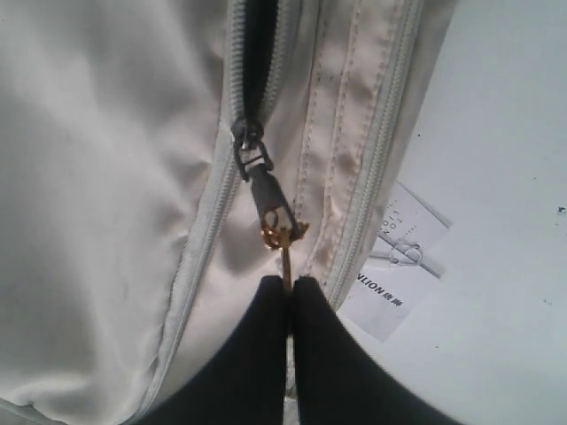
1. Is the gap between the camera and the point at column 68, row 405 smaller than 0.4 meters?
Yes.
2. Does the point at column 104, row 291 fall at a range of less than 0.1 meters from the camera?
No.
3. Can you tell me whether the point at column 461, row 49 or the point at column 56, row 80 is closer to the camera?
The point at column 56, row 80.
